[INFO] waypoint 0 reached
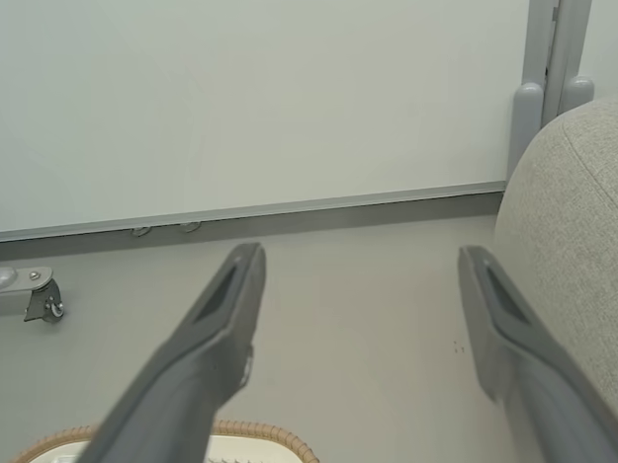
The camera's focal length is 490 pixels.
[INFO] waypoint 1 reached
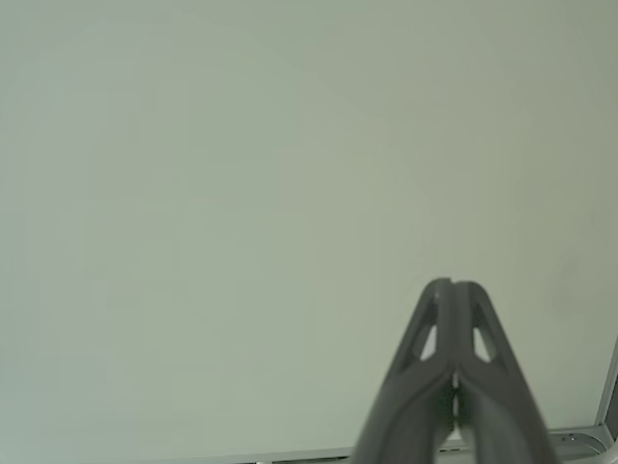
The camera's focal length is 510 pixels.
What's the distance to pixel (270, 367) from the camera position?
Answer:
88.6 cm
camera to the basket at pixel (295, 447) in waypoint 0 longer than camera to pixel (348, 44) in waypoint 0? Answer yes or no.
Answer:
no
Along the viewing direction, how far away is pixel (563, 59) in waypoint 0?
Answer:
61.2 cm
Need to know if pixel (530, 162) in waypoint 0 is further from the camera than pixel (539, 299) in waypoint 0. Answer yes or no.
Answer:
yes
